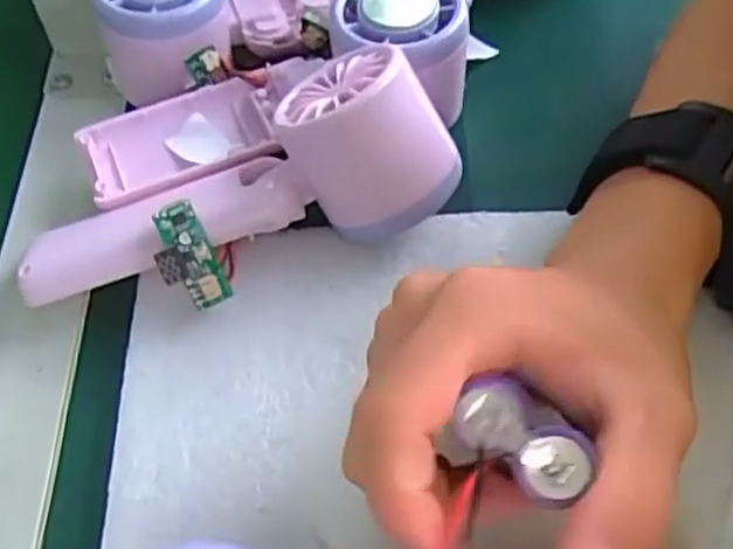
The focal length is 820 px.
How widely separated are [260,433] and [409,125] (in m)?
0.121

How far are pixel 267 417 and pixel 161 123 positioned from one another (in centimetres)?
14.0

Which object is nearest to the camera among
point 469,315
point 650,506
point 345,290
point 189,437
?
point 650,506

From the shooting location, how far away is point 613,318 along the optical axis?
0.685 feet

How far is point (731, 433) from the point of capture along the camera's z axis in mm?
267

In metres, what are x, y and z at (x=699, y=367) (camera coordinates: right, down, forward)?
(0.114, 0.032, 0.282)

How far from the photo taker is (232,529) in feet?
0.857

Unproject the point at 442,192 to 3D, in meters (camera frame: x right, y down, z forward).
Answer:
(0.028, -0.031, 0.309)

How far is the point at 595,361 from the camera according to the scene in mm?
199

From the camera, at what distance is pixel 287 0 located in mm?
389

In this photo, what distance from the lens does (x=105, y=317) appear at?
30.1cm

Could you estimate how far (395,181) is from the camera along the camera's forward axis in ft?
1.006

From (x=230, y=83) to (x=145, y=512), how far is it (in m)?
0.181

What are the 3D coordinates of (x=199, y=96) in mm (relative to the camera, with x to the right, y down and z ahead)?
(-71, -76, 349)

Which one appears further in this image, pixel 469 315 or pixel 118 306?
pixel 118 306

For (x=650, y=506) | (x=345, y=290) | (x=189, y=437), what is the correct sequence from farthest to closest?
1. (x=345, y=290)
2. (x=189, y=437)
3. (x=650, y=506)

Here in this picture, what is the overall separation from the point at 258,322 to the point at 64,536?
9.6cm

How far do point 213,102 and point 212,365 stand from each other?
12.2 cm

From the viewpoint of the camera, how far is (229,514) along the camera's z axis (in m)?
0.264

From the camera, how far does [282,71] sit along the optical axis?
0.349 metres

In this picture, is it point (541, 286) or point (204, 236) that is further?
point (204, 236)

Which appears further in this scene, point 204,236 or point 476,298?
point 204,236

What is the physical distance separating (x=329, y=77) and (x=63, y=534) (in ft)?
0.615
